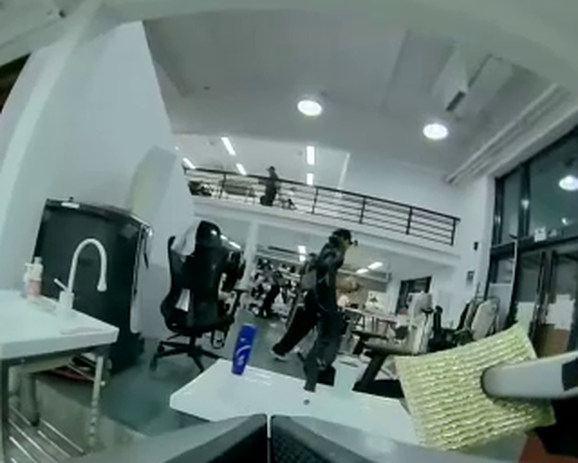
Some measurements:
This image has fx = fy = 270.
### Tell me: the spot at pixel (344, 91) or the spot at pixel (497, 339), which is nearer the camera? Use a full sentence.
Looking at the spot at pixel (344, 91) and the spot at pixel (497, 339), the camera sits closer to the spot at pixel (497, 339).

### If you stretched a string from the spot at pixel (470, 103) straight to the spot at pixel (344, 91), how long would it be? Use a full sentence.
The distance from the spot at pixel (470, 103) to the spot at pixel (344, 91) is 2.55 metres.

### How far from the spot at pixel (475, 333) is the spot at pixel (96, 328)? Use a full sentence.
The spot at pixel (96, 328) and the spot at pixel (475, 333) are 5.73 metres apart.

### What distance is the spot at pixel (96, 328) from the camera at? Use a full sentence.
Measured from the camera, the spot at pixel (96, 328) is 0.83 metres away.

